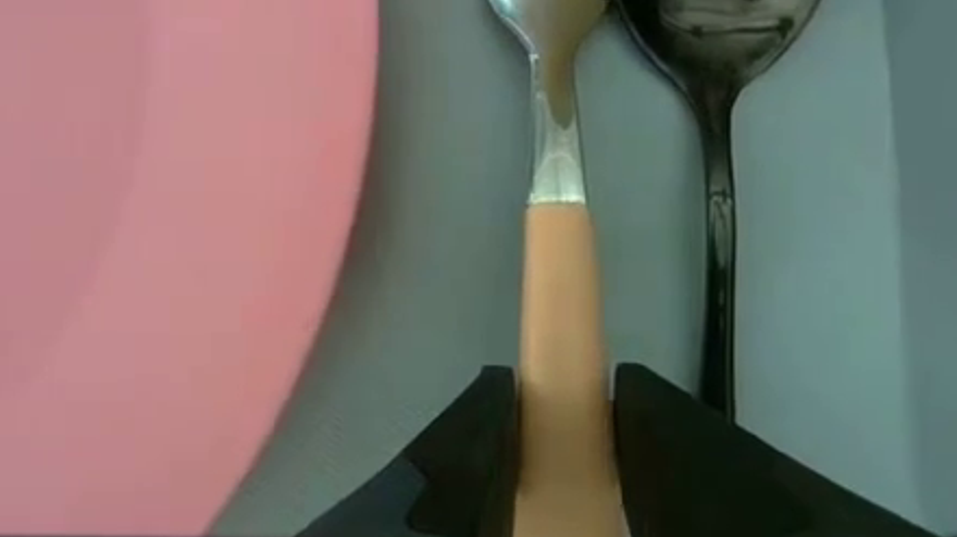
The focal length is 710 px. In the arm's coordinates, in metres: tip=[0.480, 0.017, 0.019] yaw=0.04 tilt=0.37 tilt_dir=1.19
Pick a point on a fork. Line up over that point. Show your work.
Fork: pixel (555, 229)
Where the gripper would land: (554, 399)
Error right in the image ≈ -0.001 m
Error up in the image ≈ 0.027 m
Image right, in the arm's axes = (cos(yaw), sin(yaw)) = (cos(0.04), sin(0.04)) = (0.999, 0.040)
Image up, in the arm's axes = (-sin(yaw), cos(yaw)) = (-0.040, 0.999)
Move = error right × image right + error up × image up = -0.001 × (0.999, 0.040) + 0.027 × (-0.040, 0.999) = (-0.002, 0.027) m
New position = tip + move = (0.480, 0.017) + (-0.002, 0.027) = (0.478, 0.044) m
Length of the move = √((-0.002)² + 0.027²) = 0.027 m
Lined up before moving (within 0.02 m)? 0.027 ≥ 0.02, so no
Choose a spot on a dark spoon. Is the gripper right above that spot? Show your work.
Dark spoon: pixel (723, 9)
Where the gripper would land: (554, 399)
Error right in the image ≈ 0.029 m
Error up in the image ≈ 0.063 m
Image right, in the arm's axes = (cos(yaw), sin(yaw)) = (cos(0.04), sin(0.04)) = (0.999, 0.040)
Image up, in the arm's axes = (-sin(yaw), cos(yaw)) = (-0.040, 0.999)
Move = error right × image right + error up × image up = 0.029 × (0.999, 0.040) + 0.063 × (-0.040, 0.999) = (0.026, 0.064) m
New position = tip + move = (0.480, 0.017) + (0.026, 0.064) = (0.506, 0.081) m
Length of the move = √(0.026² + 0.064²) = 0.069 m
Lined up (within 0.02 m)? 0.069 ≥ 0.02, so no
